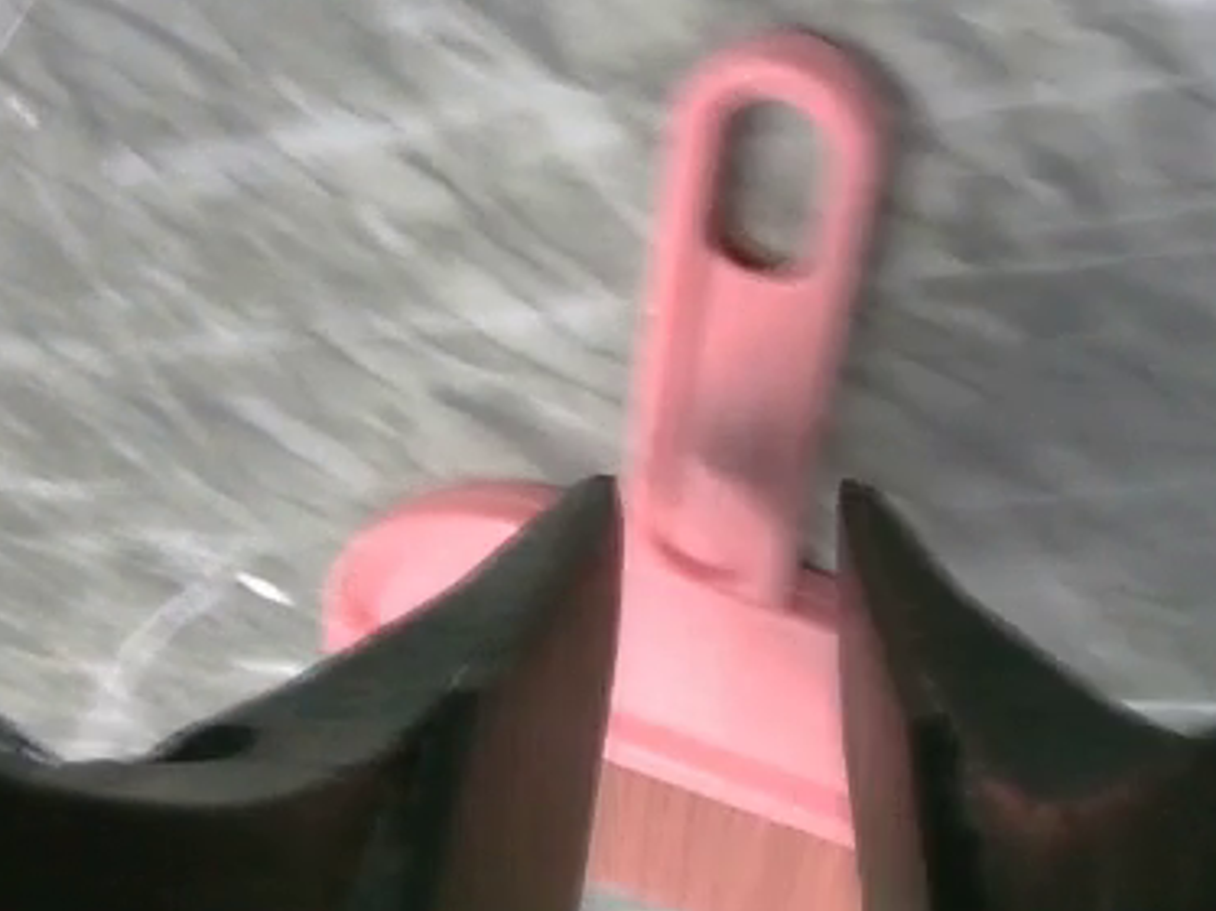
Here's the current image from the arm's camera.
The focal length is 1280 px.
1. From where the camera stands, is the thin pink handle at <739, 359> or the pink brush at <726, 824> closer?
The thin pink handle
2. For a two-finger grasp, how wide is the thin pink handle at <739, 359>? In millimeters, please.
23 millimeters
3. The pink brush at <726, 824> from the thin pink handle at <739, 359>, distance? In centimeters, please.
10.6 centimeters
